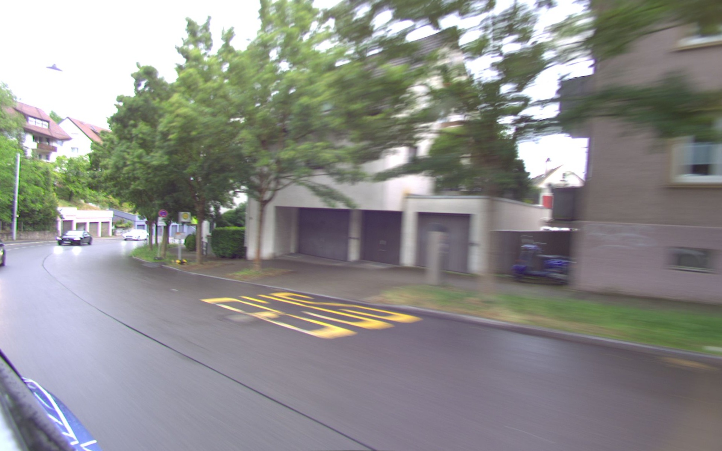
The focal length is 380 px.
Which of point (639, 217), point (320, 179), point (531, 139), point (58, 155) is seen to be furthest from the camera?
point (58, 155)

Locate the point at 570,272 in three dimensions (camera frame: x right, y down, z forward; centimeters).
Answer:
(599, 131, 1046)

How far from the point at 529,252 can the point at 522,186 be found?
5.57 meters

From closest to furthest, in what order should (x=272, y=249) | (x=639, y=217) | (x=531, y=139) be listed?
(x=531, y=139) → (x=639, y=217) → (x=272, y=249)

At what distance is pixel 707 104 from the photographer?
19.7ft

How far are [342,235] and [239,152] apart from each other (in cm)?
654

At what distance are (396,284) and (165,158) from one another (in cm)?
1025

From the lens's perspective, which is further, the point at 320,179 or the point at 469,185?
the point at 320,179

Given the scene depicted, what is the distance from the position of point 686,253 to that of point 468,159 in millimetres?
5364

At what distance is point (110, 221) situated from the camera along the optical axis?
208 ft

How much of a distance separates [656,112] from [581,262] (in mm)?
4535

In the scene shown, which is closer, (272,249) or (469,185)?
(469,185)

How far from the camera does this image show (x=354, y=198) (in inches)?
603

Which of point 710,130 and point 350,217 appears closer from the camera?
point 710,130

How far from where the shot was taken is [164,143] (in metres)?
14.3

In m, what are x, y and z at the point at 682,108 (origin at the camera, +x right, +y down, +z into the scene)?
(5.08, -1.76, 5.83)

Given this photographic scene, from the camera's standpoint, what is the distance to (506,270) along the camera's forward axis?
487 inches

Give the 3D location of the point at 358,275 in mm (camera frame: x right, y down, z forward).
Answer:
(113, 1830, 13787)

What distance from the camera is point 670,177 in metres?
8.51

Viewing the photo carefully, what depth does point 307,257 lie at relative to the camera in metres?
19.8

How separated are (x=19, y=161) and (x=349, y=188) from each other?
39691mm

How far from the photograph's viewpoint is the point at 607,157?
9.22 meters

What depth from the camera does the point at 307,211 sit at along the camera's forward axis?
19749mm
